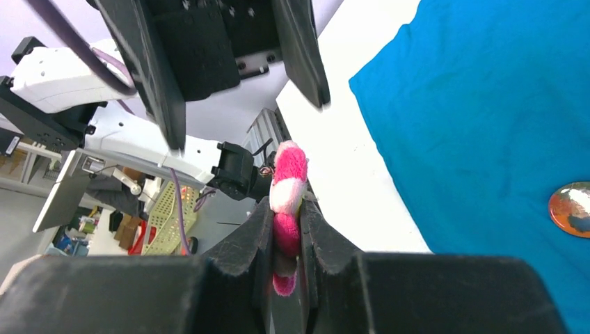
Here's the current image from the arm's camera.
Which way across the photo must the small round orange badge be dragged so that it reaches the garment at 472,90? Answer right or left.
left
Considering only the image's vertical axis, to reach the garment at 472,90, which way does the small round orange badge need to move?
up
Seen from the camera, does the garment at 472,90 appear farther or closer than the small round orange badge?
farther
